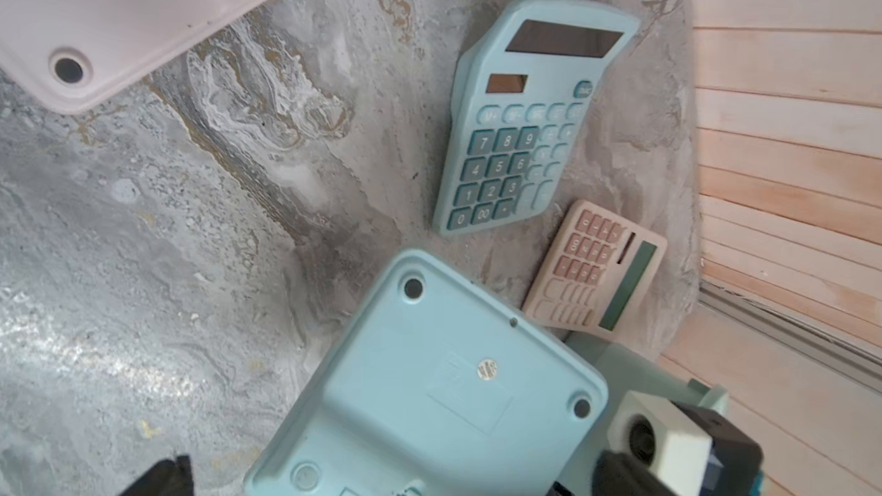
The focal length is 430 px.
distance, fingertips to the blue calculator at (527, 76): 21.4 centimetres
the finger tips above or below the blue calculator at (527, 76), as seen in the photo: below
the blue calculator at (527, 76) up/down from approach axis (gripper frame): up by 5.1 centimetres
